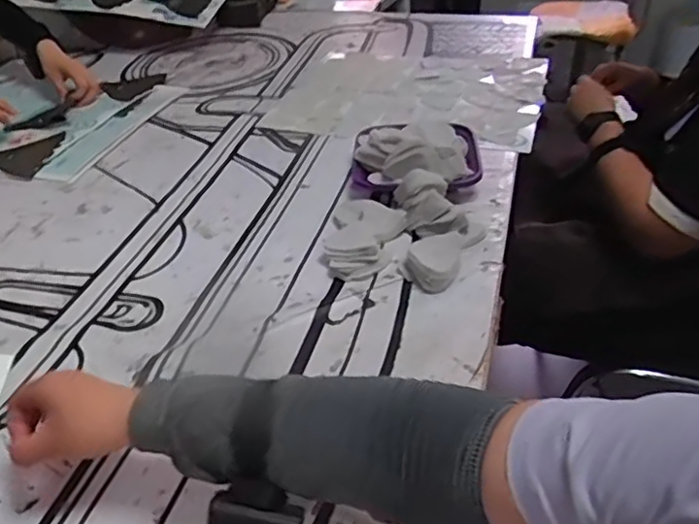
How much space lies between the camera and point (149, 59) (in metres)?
1.271

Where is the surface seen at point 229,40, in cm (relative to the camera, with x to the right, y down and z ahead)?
(-26.2, -48.4, 136.2)

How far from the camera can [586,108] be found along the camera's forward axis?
36.46 inches

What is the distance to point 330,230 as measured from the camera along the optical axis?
32.14 inches

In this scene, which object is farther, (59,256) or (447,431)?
(59,256)

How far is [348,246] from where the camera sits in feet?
2.482

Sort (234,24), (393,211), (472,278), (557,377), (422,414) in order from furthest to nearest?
(234,24) → (557,377) → (393,211) → (472,278) → (422,414)

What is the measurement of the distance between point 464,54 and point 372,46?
0.583 ft

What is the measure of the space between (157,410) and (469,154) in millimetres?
559

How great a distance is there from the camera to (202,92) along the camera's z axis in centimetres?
117.7

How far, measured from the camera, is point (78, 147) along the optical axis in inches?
41.05

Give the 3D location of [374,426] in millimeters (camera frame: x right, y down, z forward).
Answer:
(18, 118, 447)

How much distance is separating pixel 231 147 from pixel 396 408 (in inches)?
26.40

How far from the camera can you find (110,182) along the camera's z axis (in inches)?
37.13

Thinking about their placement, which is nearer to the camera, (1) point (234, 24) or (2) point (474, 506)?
(2) point (474, 506)

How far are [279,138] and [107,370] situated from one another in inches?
19.82

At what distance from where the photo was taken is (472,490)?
39.1 cm

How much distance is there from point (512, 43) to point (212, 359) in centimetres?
79.2

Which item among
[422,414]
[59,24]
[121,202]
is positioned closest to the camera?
[422,414]

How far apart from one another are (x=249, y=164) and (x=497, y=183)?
37.7cm

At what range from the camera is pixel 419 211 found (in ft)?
2.534

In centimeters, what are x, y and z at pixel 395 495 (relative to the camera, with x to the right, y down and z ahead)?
(3.2, 16.2, 43.2)
